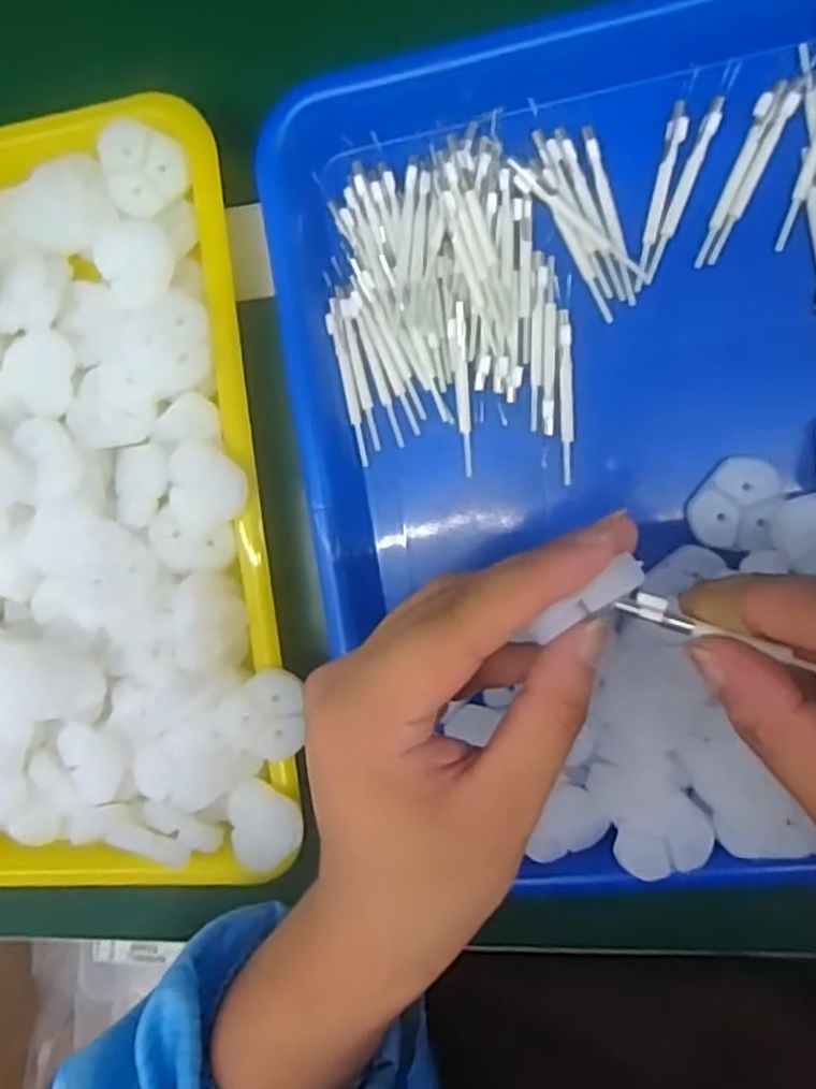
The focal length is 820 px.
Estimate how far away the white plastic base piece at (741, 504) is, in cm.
32.0
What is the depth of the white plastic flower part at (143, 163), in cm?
33.8
